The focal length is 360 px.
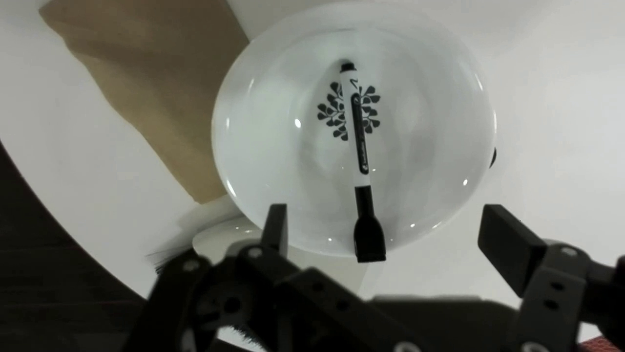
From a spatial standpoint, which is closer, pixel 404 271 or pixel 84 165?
pixel 84 165

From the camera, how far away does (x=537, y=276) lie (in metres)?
0.096

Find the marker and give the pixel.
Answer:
[361, 156]

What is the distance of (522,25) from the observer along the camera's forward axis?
210 millimetres

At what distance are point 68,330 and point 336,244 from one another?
1.838 m

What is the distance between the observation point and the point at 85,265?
1335 mm

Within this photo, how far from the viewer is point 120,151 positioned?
0.257 meters

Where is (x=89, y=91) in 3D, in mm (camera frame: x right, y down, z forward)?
(-146, -55, 231)

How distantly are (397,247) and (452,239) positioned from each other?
107mm

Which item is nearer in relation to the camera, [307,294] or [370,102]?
[307,294]

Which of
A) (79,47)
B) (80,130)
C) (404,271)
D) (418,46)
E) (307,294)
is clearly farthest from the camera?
(404,271)

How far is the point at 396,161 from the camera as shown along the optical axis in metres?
0.242

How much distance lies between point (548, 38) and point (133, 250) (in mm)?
348

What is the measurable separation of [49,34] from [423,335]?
0.830 ft

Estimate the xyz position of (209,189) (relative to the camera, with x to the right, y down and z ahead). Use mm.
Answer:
(-81, 9, 274)

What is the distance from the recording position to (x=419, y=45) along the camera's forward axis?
0.604ft

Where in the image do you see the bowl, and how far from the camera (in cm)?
(420, 147), 22.7 cm

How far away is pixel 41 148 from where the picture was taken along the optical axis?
25.7 cm

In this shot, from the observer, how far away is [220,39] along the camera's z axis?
21.0cm
